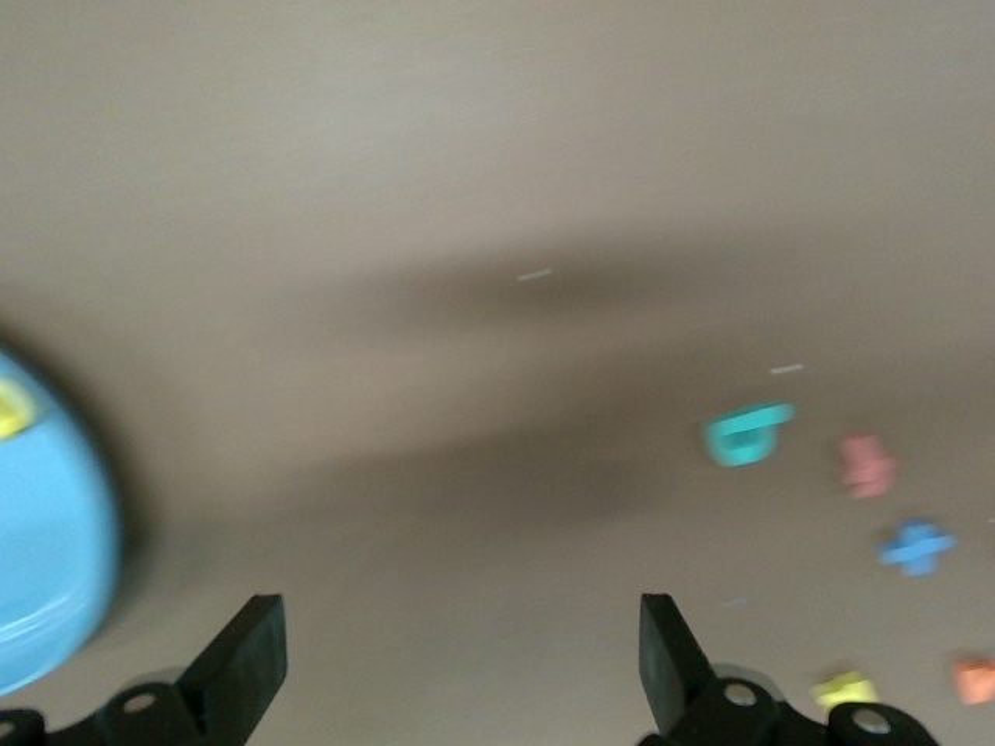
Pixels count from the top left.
<question>Is the tool tip left of the blue plate at (45, 543)?</question>
<answer>No</answer>
<question>how far do I still have to push forward to be even with the blue plate at (45, 543)
Roughly is fine.</question>
<answer>105 mm more.</answer>
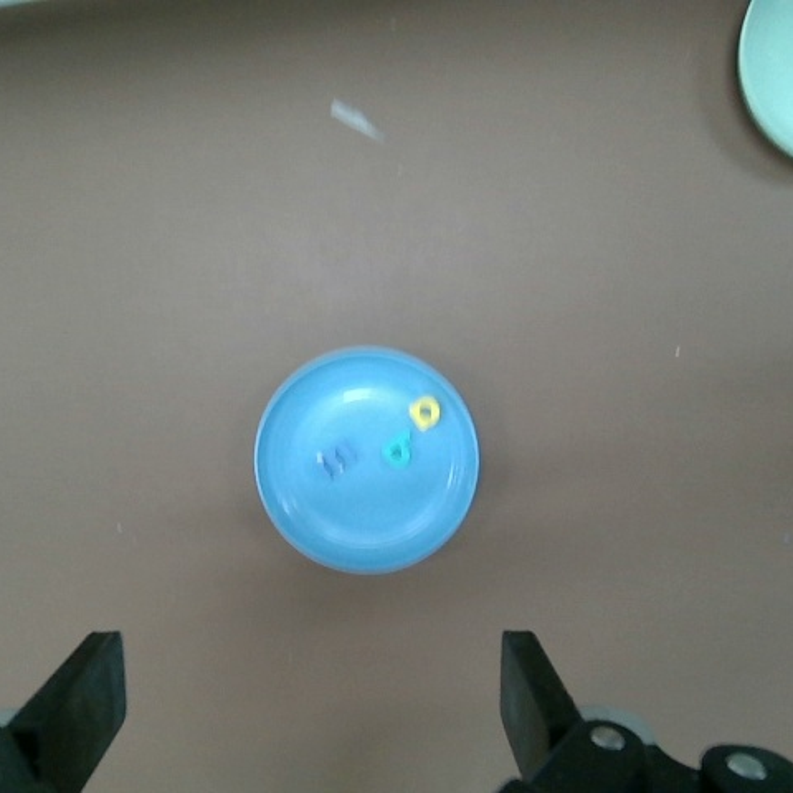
<question>how far do I still have to push forward to be even with the blue plate at (352, 531)
Roughly is fine.</question>
<answer>411 mm more.</answer>
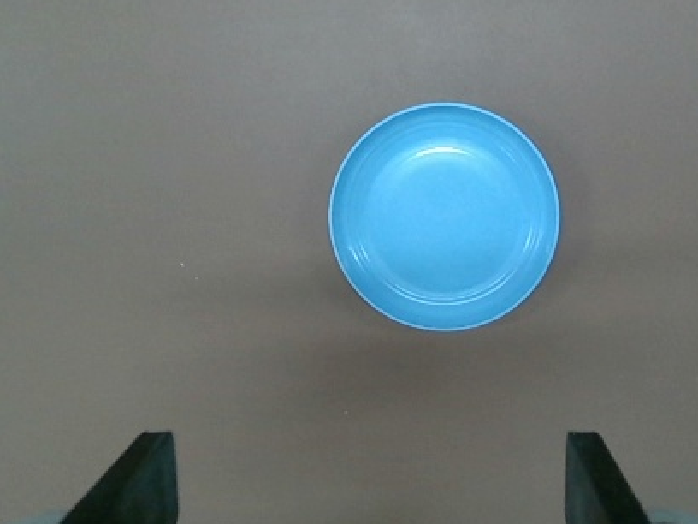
<question>how far do I still have to push forward to be even with the blue plate at (445, 216)
Roughly is fine.</question>
<answer>420 mm more.</answer>
